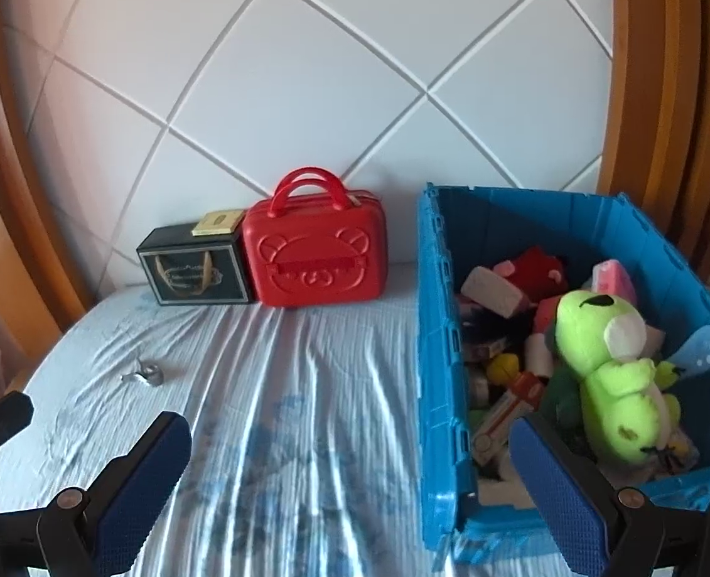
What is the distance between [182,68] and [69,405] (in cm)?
79.4

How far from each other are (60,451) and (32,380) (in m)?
0.307

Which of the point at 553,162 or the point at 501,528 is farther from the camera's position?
the point at 553,162

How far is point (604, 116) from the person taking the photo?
2.446 feet

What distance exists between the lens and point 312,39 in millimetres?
682

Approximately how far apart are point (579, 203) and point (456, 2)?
1.579 feet

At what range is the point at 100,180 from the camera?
849 mm

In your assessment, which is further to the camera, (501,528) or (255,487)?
(255,487)

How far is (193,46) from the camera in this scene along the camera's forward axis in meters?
0.672

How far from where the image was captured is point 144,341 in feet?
2.726

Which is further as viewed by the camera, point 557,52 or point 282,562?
point 557,52

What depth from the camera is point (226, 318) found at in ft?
2.884

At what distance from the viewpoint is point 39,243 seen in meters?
0.821

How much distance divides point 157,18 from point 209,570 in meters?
1.048

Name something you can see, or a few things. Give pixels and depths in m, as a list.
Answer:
- bed [296, 439]: 0.613 m
- black gift box [189, 266]: 0.851 m
- blue container [436, 376]: 0.346 m
- green plush frog [609, 376]: 0.318 m
- red soft toy [537, 266]: 0.651 m
- red case [318, 257]: 0.791 m

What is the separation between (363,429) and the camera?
0.620 meters

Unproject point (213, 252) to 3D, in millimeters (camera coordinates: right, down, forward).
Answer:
(-314, -82, 824)

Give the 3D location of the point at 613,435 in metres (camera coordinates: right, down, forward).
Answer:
(0.251, 0.140, 0.295)
